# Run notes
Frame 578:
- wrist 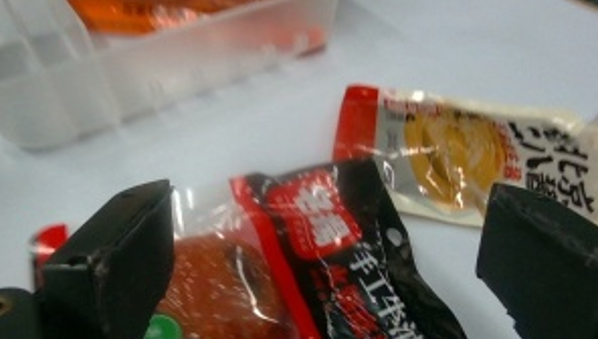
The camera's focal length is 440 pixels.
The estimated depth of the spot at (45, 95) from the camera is 208 millimeters.
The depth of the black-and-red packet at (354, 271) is 178 millimeters.
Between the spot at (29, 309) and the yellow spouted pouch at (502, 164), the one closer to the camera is the spot at (29, 309).
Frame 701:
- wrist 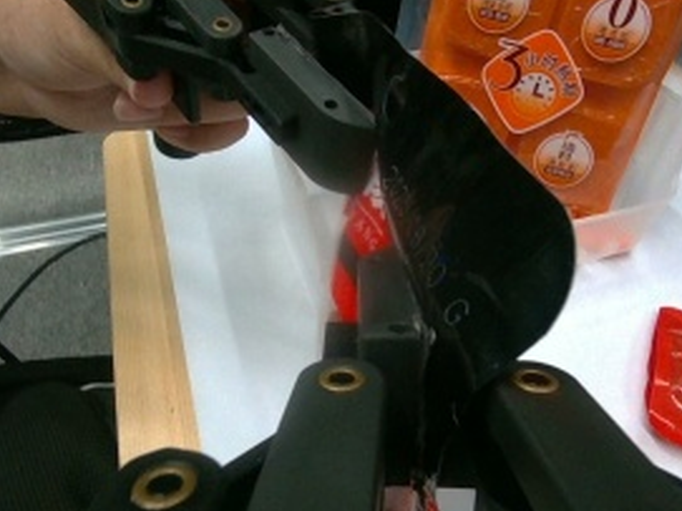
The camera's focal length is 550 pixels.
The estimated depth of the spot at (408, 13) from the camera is 351 millimeters.
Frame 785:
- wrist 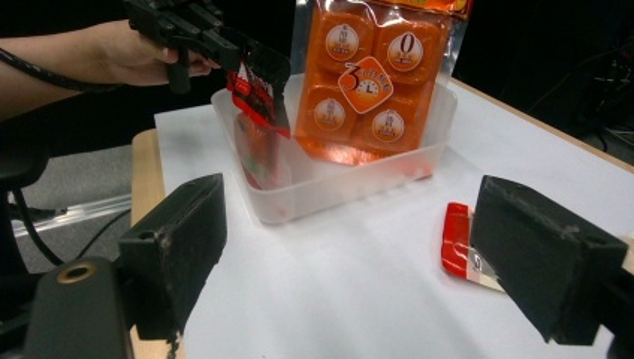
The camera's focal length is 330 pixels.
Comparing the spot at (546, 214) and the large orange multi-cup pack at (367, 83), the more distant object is the large orange multi-cup pack at (367, 83).
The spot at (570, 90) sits 1299 millimeters from the camera.
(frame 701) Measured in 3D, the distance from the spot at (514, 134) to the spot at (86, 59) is 251 millimeters.
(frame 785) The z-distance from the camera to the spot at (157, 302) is 64 millimeters.
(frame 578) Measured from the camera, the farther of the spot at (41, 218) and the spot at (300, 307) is the spot at (41, 218).
